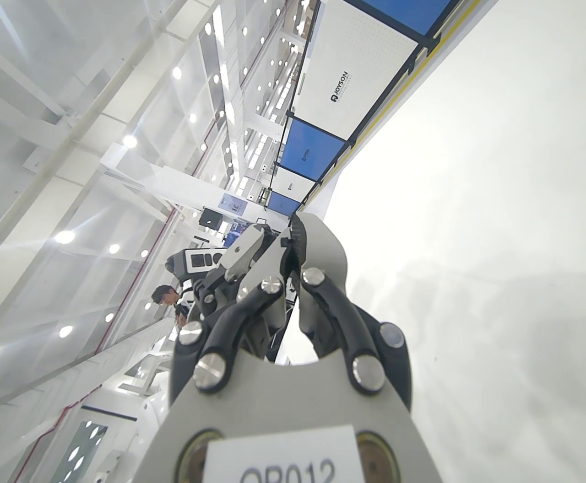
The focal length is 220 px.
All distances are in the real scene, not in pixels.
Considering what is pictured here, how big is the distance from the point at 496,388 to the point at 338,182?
614 mm

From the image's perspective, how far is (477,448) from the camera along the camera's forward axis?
125 millimetres

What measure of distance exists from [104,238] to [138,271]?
1.836 meters

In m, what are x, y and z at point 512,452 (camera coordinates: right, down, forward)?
(0.118, 0.121, 0.110)

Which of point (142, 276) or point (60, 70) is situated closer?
point (60, 70)

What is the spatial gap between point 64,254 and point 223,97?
6.109m

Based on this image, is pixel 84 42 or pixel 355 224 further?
pixel 84 42

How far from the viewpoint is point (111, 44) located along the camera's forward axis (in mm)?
4076

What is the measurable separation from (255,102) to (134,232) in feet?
18.402

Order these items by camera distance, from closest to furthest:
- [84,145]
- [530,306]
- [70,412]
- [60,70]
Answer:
[530,306]
[60,70]
[84,145]
[70,412]

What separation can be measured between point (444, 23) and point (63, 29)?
5.593m

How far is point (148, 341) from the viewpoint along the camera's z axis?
274.40 inches

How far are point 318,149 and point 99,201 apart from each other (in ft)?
17.598

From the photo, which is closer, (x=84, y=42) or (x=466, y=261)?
(x=466, y=261)

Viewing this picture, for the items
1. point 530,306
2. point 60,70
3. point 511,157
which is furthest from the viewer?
point 60,70

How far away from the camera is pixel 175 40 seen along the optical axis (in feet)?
15.864

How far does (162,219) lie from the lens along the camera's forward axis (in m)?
6.742

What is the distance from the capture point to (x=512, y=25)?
0.720 feet

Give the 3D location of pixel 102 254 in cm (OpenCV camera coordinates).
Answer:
(-516.0, 62.1, 538.9)

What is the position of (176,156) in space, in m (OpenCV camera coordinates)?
(-3.724, -2.334, 6.347)

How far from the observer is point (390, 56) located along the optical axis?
1.970 metres

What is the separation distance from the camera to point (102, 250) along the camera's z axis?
17.576 feet

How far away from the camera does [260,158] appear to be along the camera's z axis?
7027 millimetres
